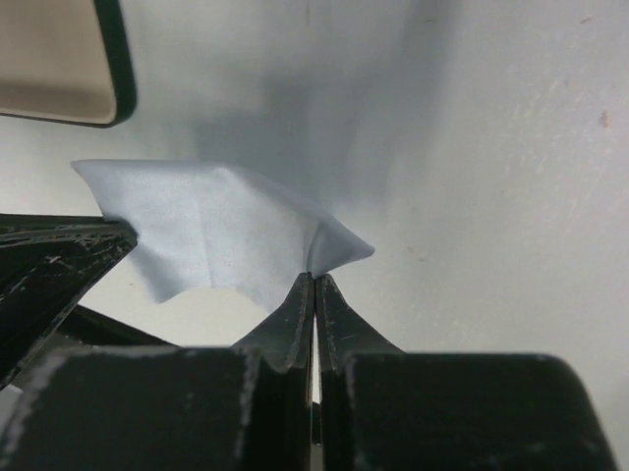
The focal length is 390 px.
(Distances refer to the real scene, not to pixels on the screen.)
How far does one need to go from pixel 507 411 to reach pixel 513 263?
0.150 metres

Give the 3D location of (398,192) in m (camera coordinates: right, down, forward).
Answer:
(0.034, -0.020, 0.167)

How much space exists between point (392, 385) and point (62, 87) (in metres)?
0.234

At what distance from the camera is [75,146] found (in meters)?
0.215

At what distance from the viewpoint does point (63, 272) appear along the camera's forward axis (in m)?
0.147

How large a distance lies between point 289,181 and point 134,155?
0.090 metres

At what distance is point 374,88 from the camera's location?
14.9cm

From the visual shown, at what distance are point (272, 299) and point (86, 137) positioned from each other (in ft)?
0.456

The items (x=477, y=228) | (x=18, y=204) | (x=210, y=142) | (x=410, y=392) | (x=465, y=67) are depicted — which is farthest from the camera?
(x=18, y=204)

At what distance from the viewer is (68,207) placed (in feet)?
0.794

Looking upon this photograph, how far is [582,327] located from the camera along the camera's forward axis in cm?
16.9

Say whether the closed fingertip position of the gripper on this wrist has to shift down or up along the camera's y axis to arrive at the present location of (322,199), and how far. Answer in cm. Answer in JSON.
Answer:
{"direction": "up", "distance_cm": 3.5}

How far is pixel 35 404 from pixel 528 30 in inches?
6.12

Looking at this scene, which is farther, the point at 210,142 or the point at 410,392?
the point at 210,142

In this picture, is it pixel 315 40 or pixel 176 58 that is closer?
pixel 315 40

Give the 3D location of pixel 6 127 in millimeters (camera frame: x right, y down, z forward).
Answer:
(-186, -66, 226)

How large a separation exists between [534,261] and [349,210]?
82mm

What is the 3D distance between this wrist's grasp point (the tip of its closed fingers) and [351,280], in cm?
5.1

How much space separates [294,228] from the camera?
0.147 metres

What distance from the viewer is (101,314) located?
296mm

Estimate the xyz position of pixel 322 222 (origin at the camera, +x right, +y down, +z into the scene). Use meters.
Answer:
(0.001, -0.006, 0.136)

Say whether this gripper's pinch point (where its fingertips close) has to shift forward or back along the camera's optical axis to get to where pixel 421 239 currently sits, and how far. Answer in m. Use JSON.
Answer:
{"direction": "forward", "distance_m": 0.024}

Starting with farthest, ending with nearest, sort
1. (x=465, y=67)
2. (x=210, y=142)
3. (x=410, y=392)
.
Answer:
(x=210, y=142) > (x=465, y=67) > (x=410, y=392)

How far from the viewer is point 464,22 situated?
0.426 feet

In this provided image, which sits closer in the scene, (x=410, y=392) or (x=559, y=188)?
(x=410, y=392)

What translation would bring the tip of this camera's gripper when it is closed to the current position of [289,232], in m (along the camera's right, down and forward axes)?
(-0.010, -0.019, 0.000)

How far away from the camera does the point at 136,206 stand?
164 mm
